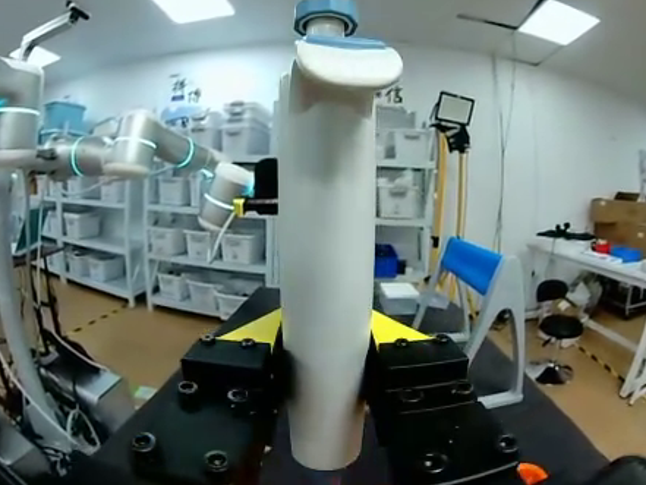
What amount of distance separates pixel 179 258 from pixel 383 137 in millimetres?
1885

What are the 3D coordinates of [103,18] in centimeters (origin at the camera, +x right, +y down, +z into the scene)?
(-203.6, -191.8, 169.1)

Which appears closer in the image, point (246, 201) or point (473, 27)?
point (246, 201)

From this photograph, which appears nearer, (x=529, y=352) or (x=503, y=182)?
(x=529, y=352)

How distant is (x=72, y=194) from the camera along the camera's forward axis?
7.478 ft

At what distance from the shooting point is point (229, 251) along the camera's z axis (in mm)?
2343

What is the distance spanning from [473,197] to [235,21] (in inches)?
107.09

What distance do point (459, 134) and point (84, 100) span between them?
14.220 ft

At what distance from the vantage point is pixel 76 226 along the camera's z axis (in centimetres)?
243.8

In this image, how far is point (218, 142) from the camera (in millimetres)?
2282

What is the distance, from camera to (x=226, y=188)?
27.80 inches

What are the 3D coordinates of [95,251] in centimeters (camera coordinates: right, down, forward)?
(-257.4, 19.7, 283.4)

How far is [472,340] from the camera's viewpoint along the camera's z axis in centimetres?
40.9

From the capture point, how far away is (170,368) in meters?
1.675

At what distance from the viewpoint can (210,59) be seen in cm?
263.7

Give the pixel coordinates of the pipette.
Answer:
(328, 226)

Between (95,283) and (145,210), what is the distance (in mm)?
1091
